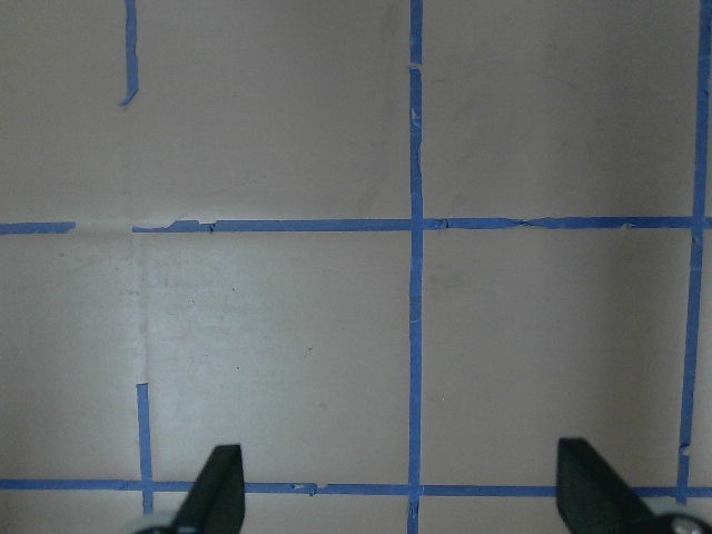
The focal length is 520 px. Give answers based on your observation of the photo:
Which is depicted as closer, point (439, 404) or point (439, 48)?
point (439, 48)

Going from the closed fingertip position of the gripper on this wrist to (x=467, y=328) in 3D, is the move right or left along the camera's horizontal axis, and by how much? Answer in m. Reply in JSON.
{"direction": "right", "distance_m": 0.084}

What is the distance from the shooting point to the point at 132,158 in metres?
0.452

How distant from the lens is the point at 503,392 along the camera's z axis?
0.459m

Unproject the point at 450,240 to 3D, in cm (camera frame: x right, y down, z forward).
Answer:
(7.9, -2.3, 44.8)

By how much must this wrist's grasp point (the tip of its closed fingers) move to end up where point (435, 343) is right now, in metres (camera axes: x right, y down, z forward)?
(0.056, 0.010, 0.297)

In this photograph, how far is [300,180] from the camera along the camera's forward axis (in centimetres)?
44.8

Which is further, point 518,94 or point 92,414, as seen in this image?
point 92,414

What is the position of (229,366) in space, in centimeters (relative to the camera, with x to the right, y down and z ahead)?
(-11.6, 9.0, 46.6)

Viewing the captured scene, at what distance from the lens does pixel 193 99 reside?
445mm

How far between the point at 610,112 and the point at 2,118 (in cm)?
52.5

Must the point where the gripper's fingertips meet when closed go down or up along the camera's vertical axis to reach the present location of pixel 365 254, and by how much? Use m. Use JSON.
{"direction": "up", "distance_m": 0.069}

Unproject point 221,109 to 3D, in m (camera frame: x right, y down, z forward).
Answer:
(-0.117, -0.136, 0.445)

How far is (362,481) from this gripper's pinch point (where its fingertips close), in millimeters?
340

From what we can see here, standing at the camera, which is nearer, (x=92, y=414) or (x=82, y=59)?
(x=82, y=59)

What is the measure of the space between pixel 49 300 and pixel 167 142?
18.0 cm

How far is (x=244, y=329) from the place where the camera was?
18.22 inches

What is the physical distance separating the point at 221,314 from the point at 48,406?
0.613 ft

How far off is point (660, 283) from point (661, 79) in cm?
17.1

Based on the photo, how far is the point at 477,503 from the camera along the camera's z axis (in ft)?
1.538

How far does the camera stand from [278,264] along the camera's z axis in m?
0.456

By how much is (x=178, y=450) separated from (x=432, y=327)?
0.258 m

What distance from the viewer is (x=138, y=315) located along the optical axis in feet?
1.526

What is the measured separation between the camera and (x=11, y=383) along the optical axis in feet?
1.561

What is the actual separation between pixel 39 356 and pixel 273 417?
0.222 m
